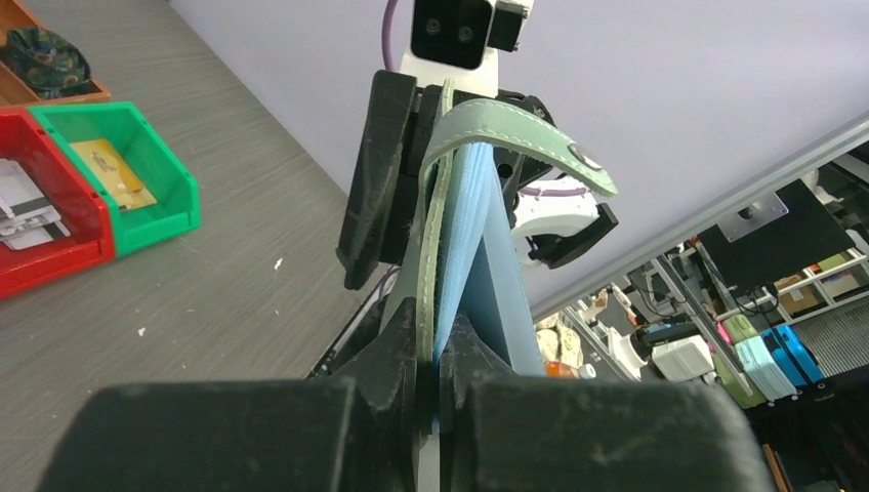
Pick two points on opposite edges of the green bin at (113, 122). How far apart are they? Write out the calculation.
Actual size ≈ 18.6 cm
Edges: (88, 105), (168, 238)
Size in the image = √((168 − 88)² + (238 − 105)²) = 155 px
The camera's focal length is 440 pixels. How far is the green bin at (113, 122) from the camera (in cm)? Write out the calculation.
Depth = focal length × actual size / size in the image = 440 × 18.6 / 155 = 52.8 cm
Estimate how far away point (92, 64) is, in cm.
66.8
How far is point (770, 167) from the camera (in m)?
0.735
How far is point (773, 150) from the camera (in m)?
0.724
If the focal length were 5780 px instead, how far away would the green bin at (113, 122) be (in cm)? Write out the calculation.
Depth = focal length × actual size / size in the image = 5780 × 18.6 / 155 = 693.6 cm
